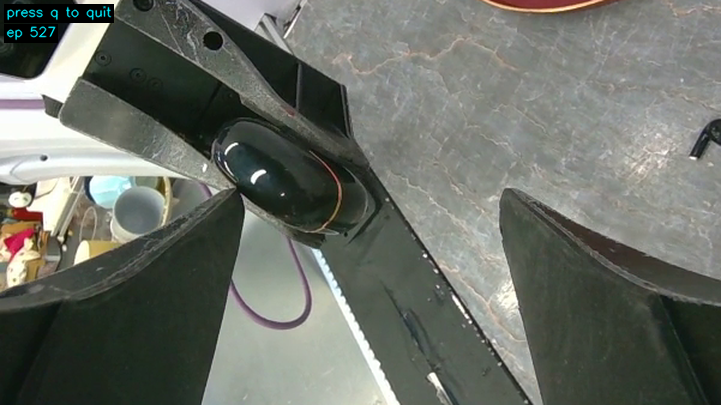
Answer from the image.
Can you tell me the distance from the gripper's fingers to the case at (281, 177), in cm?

3 cm.

